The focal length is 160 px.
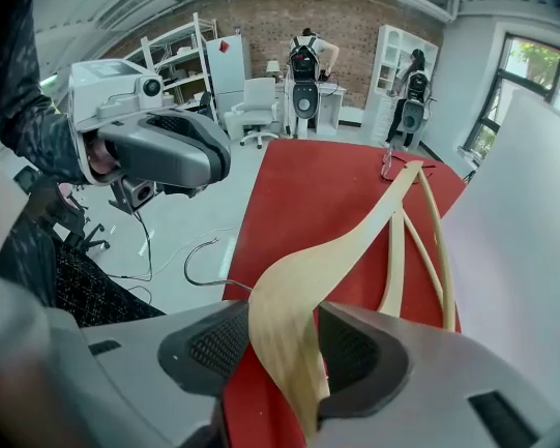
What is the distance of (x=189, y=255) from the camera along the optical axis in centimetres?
111.8

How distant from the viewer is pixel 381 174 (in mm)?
294

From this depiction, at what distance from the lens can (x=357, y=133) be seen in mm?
2465

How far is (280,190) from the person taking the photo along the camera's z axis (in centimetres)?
27.3

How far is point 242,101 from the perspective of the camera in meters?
2.115

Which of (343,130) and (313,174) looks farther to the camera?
(343,130)

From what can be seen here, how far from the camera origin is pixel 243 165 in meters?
1.848

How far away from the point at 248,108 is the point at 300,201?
2.481 metres

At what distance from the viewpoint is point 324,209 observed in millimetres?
242

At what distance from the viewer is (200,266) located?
3.558ft

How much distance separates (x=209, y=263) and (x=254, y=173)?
3.630 ft

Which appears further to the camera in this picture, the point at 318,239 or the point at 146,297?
the point at 146,297

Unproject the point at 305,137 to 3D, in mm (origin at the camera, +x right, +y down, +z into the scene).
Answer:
(396, -1356, 2236)

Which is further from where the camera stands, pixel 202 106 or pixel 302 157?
pixel 202 106

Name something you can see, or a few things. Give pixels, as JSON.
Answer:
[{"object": "brick wall", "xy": [339, 13]}]

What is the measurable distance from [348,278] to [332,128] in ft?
9.431

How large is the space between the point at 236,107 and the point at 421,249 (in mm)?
2501

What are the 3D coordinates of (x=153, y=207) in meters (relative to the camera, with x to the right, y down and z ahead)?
(-1.405, -0.186, 1.474)
